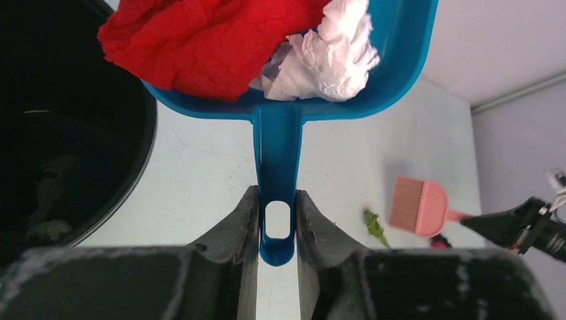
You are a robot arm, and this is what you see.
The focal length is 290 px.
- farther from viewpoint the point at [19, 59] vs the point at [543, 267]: The point at [543, 267]
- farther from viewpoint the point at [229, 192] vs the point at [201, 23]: The point at [229, 192]
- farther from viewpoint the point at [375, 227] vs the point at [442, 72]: The point at [442, 72]
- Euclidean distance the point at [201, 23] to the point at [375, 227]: 0.599 meters
